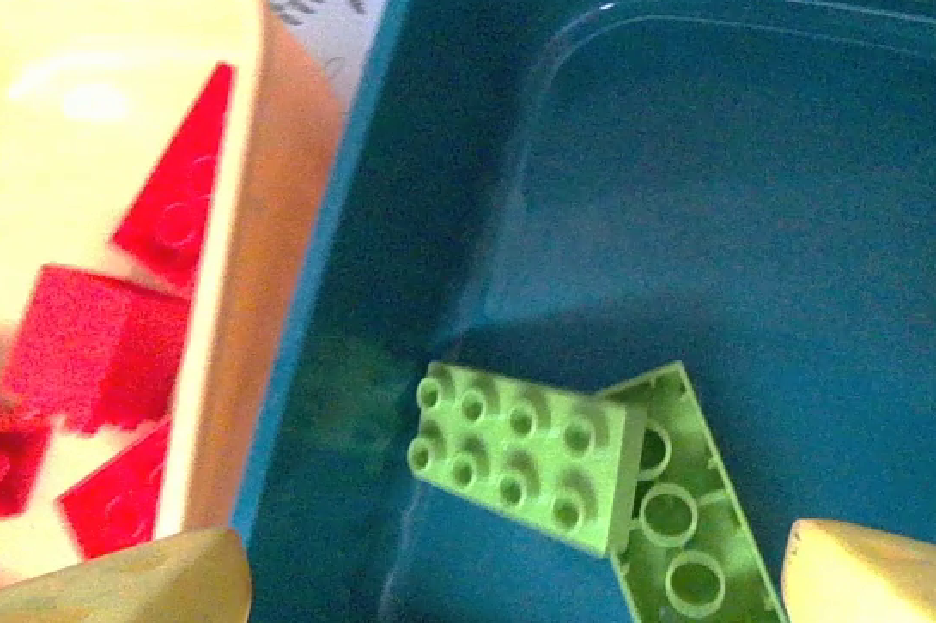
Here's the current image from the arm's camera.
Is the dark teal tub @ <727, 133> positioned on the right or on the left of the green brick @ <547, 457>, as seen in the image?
right

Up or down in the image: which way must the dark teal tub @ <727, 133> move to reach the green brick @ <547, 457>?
down

